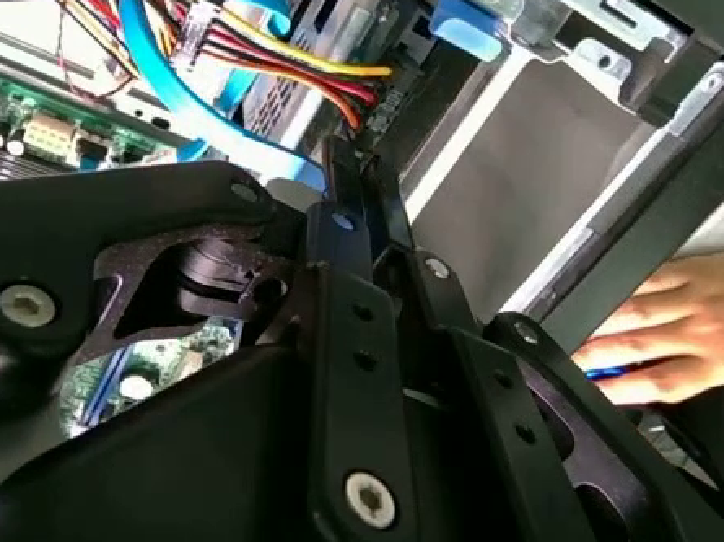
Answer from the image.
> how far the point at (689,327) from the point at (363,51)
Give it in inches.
Around 13.4 in.
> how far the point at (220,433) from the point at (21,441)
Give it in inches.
Around 0.8 in.
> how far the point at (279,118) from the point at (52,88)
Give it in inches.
Around 6.1 in.
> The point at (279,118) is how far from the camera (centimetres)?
Depth: 18.7 cm.
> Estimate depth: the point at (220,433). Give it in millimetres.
The depth is 73 mm.
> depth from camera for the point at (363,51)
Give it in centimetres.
It's 15.7 cm away.
